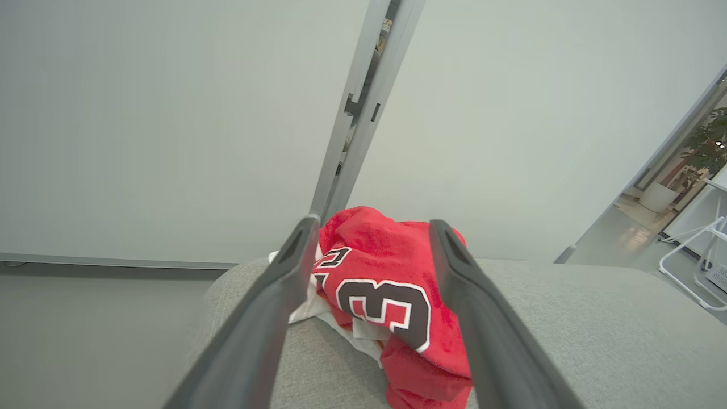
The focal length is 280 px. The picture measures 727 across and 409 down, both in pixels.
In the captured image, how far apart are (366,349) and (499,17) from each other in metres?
0.569

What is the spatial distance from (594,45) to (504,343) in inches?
29.77

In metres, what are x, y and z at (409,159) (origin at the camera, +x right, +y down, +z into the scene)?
(0.103, -0.096, 0.608)

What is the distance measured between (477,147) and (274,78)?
0.452 metres

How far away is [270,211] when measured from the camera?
58.5cm

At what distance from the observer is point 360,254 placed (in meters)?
0.232

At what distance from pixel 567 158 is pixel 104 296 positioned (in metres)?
1.120

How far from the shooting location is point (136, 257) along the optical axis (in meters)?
0.552

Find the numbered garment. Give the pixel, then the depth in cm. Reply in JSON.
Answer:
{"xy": [374, 295], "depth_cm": 19.5}

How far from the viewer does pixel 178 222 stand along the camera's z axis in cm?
53.8

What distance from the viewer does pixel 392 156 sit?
23.34 inches

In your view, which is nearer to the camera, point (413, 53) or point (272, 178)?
point (413, 53)

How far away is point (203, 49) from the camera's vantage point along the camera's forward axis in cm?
39.9

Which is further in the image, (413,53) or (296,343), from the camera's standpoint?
(413,53)

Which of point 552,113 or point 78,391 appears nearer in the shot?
point 78,391

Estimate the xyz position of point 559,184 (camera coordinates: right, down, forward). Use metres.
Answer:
(0.551, -0.053, 0.768)

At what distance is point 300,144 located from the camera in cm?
52.5

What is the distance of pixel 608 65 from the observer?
587 millimetres
